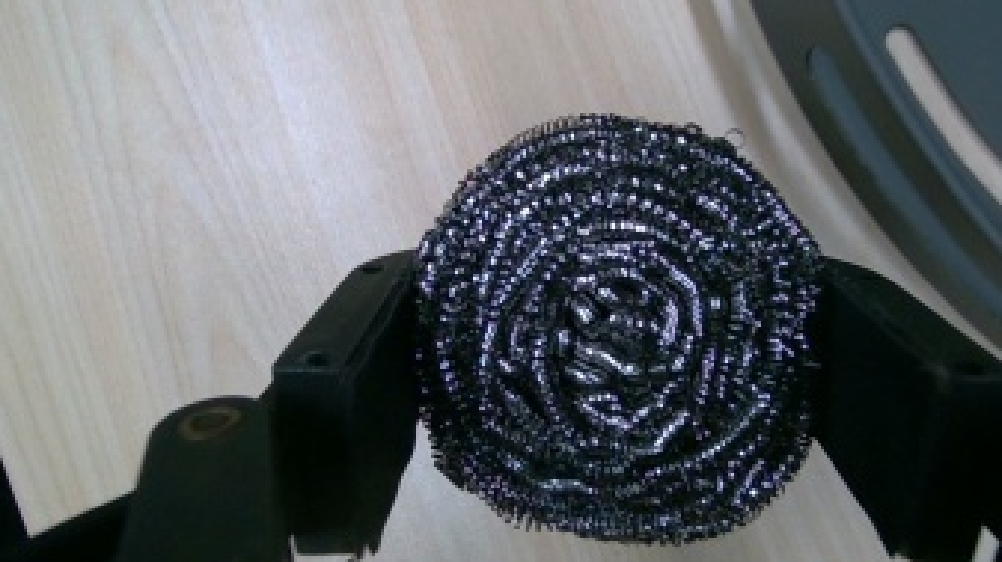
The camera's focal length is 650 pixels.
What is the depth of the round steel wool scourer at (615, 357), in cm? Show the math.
True size ≈ 4.9 cm
Edge pixels: (610, 538), (623, 116)
Size in pixels = √((623 - 610)² + (538 - 116)²) = 422 px
Distance = focal length × true size / size in pixels = 650 × 4.9 / 422 = 7.5 cm
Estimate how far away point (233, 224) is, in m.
0.17
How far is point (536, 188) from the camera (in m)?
0.07
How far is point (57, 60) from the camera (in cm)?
17.5
